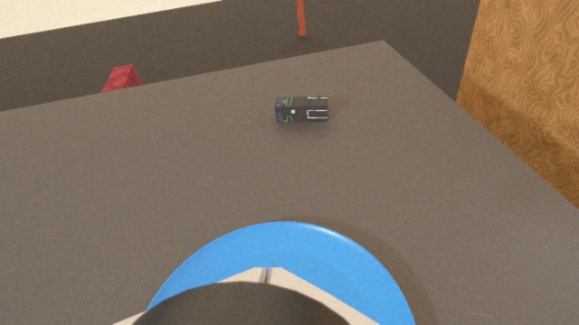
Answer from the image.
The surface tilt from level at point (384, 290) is 28 degrees.
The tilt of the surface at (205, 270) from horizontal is 23 degrees.
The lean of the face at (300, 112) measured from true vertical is 0 degrees.
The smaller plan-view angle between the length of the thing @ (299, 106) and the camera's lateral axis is 8 degrees.
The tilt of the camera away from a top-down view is 50 degrees.
